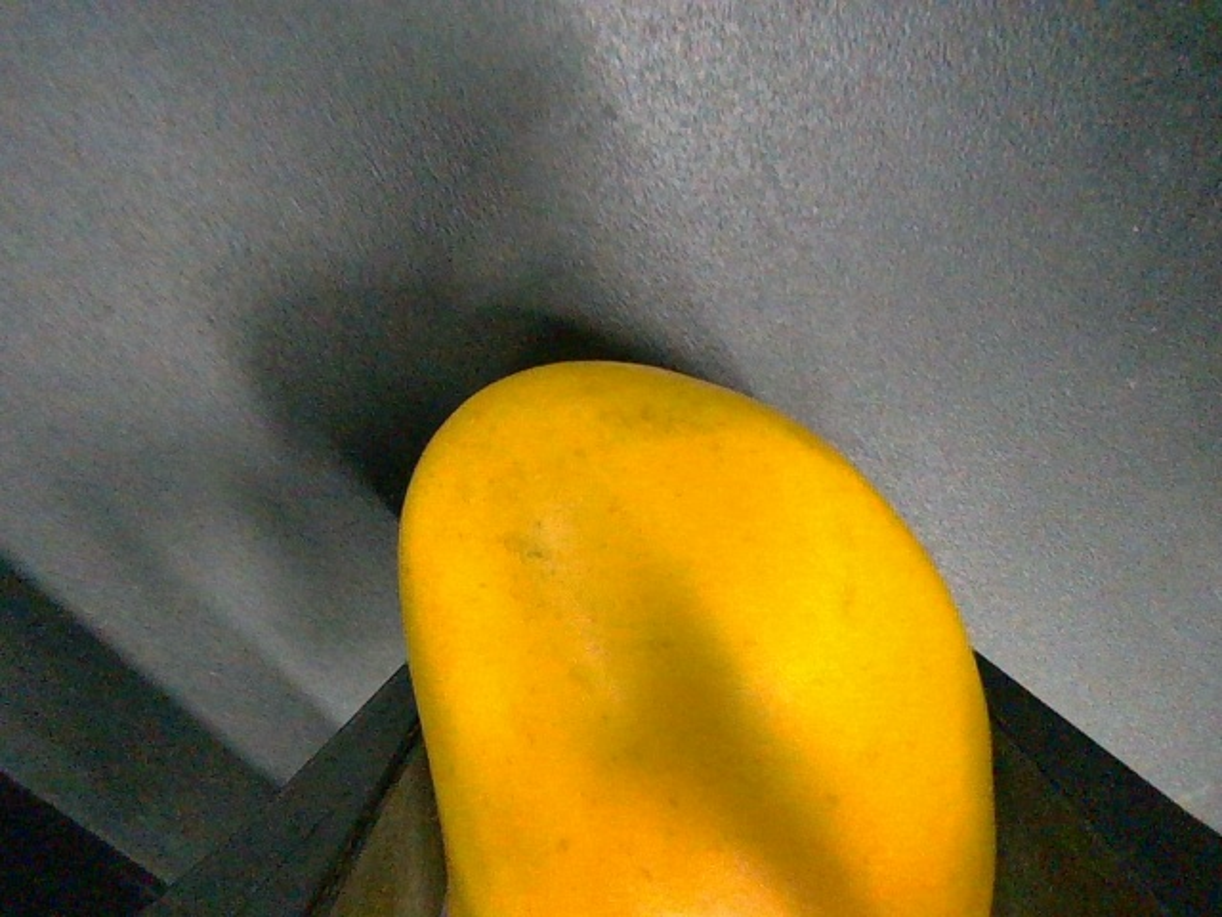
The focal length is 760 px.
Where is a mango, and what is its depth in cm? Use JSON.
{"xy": [697, 661], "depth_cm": 6.5}
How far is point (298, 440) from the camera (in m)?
0.094
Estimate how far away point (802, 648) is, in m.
0.065
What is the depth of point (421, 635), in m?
0.073
